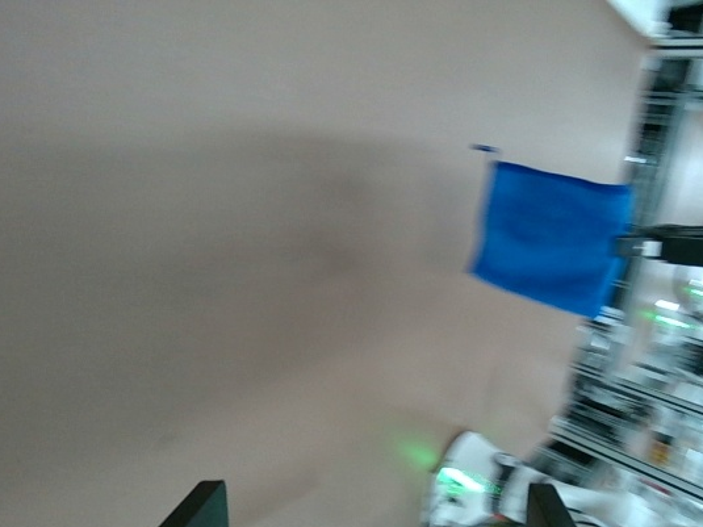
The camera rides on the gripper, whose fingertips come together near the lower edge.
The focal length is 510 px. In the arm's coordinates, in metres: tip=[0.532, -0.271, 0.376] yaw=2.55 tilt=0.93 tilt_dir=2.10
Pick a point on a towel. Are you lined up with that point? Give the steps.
Towel: at (552, 226)
Spot straight below the gripper: (3, 271)
Gap right in the picture: about 0.423 m
Gap up in the picture: about -0.020 m (measured parallel to the ground, though from here the point appears above the landing spot)
Picture right, in the arm's axes = (cos(yaw), sin(yaw)) = (cos(2.55), sin(2.55)) = (-0.830, 0.558)
Picture up, in the arm's axes = (-sin(yaw), cos(yaw)) = (-0.558, -0.830)
Move = gap right * picture right + gap up * picture up = 0.423 * (-0.830, 0.558) + (-0.020) * (-0.558, -0.830) = (-0.340, 0.253) m
Goal = tip + move = (0.532, -0.271) + (-0.340, 0.253) = (0.192, -0.018) m
Distance to move = sqrt((-0.340)^2 + 0.253^2) = 0.424 m
Lined up (within 0.02 m)? 0.424 >= 0.02, so no
